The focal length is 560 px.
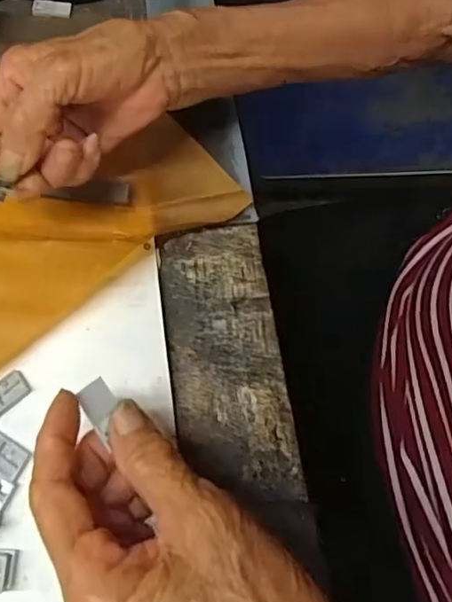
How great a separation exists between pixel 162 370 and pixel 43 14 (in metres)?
0.282

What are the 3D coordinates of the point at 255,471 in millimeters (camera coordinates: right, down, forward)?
(11, 73, 292)

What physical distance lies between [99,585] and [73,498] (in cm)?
2.9

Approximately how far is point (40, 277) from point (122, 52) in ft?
0.403

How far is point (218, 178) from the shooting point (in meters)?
0.325

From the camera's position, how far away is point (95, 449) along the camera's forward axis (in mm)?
246

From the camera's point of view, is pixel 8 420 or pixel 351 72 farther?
pixel 351 72

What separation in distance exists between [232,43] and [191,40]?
27mm

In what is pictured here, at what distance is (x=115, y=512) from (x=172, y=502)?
0.160 ft

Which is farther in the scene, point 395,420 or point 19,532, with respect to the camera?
point 395,420

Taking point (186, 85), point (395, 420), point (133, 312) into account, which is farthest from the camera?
point (395, 420)

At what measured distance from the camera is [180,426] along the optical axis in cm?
29.6

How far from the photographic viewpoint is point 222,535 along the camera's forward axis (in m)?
0.202

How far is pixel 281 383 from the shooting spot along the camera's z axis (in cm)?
30.8

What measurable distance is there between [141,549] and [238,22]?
23.7 centimetres

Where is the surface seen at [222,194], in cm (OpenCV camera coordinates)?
(-0.3, -6.3, 32.4)

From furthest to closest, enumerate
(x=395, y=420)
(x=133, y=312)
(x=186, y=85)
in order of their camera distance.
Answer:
1. (x=395, y=420)
2. (x=133, y=312)
3. (x=186, y=85)

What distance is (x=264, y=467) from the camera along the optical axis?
293 mm

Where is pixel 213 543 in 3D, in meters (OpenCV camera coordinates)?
(-0.006, 0.071, 0.201)

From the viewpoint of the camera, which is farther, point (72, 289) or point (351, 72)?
point (351, 72)

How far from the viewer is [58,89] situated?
0.759 feet

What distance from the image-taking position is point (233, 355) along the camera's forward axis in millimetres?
309

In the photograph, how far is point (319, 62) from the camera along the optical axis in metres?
0.309
